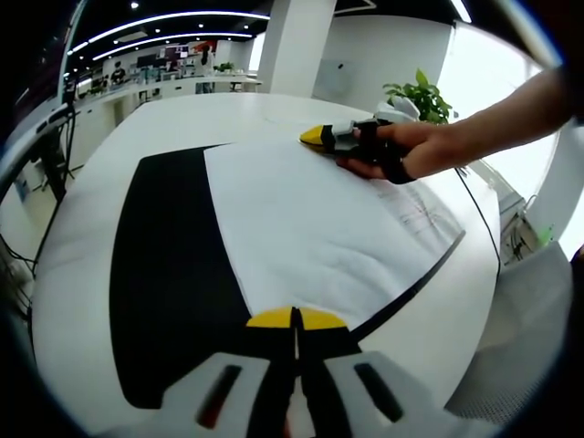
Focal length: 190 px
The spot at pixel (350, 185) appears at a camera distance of 10 inches.
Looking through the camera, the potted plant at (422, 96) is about 24 inches away.
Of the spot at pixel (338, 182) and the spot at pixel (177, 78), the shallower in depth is the spot at pixel (338, 182).
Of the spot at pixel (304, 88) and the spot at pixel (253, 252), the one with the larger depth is the spot at pixel (304, 88).
